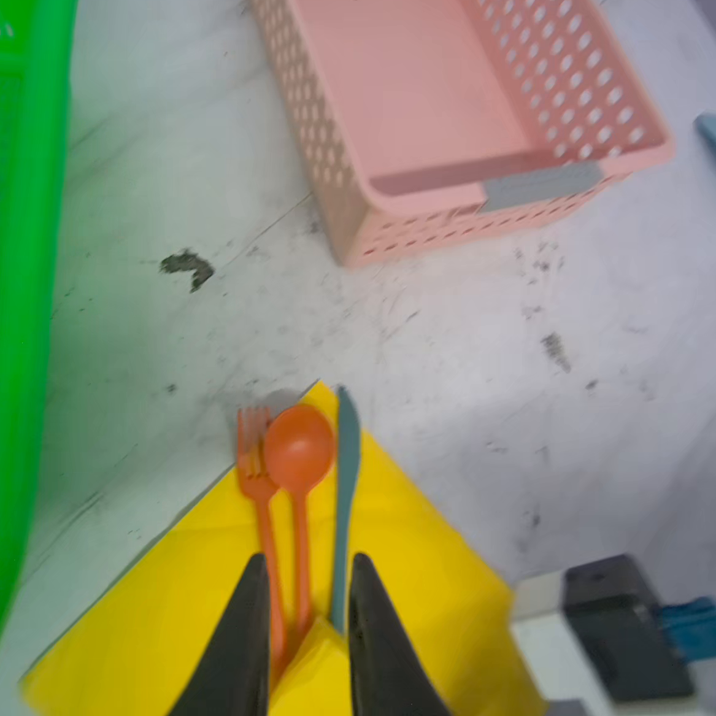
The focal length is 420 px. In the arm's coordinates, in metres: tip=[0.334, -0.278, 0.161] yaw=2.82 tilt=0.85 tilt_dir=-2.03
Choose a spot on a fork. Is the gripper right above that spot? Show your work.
Fork: pixel (254, 452)
Where the gripper would land: (268, 547)
Gap right in the image: about -0.010 m
Gap up in the image: about 0.045 m
Image right, in the arm's axes = (cos(yaw), sin(yaw)) = (cos(2.82), sin(2.82)) = (-0.949, 0.316)
Image up, in the arm's axes = (-sin(yaw), cos(yaw)) = (-0.316, -0.949)
Move = gap right * image right + gap up * image up = -0.010 * (-0.949, 0.316) + 0.045 * (-0.316, -0.949) = (-0.005, -0.046) m
New position = tip + move = (0.334, -0.278) + (-0.005, -0.046) = (0.329, -0.324) m
Length of the move = sqrt((-0.005)^2 + (-0.046)^2) = 0.046 m
Lined up (within 0.02 m)? 0.046 >= 0.02, so no
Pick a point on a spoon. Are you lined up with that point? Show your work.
Spoon: pixel (300, 446)
Where the gripper would land: (268, 547)
Gap right in the image: about 0.014 m
Gap up in the image: about 0.046 m
Image right, in the arm's axes = (cos(yaw), sin(yaw)) = (cos(2.82), sin(2.82)) = (-0.949, 0.316)
Image up, in the arm's axes = (-sin(yaw), cos(yaw)) = (-0.316, -0.949)
Move = gap right * image right + gap up * image up = 0.014 * (-0.949, 0.316) + 0.046 * (-0.316, -0.949) = (-0.028, -0.039) m
New position = tip + move = (0.334, -0.278) + (-0.028, -0.039) = (0.306, -0.317) m
Length of the move = sqrt((-0.028)^2 + (-0.039)^2) = 0.048 m
Lined up (within 0.02 m)? 0.048 >= 0.02, so no
